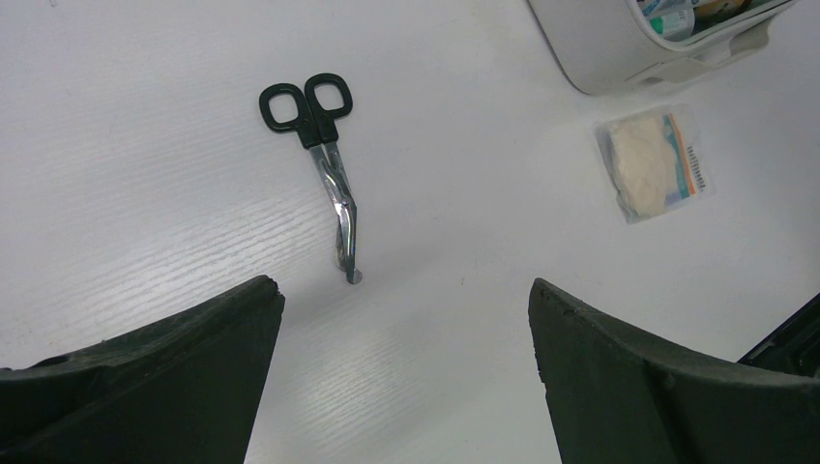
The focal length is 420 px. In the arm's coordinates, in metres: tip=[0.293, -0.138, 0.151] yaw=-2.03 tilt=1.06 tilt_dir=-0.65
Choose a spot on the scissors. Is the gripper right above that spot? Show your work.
Scissors: pixel (311, 125)
Where the gripper would land: (345, 288)
Error right in the image ≈ -0.027 m
Error up in the image ≈ 0.111 m
Image right, in the arm's axes = (cos(yaw), sin(yaw)) = (cos(-2.03), sin(-2.03)) = (-0.443, -0.896)
Image up, in the arm's axes = (-sin(yaw), cos(yaw)) = (0.896, -0.443)
Move = error right × image right + error up × image up = -0.027 × (-0.443, -0.896) + 0.111 × (0.896, -0.443) = (0.111, -0.025) m
Goal = tip + move = (0.293, -0.138) + (0.111, -0.025) = (0.404, -0.163) m
Distance to move = √(0.111² + (-0.025)²) = 0.114 m
Lined up (within 0.02 m)? 0.114 ≥ 0.02, so no
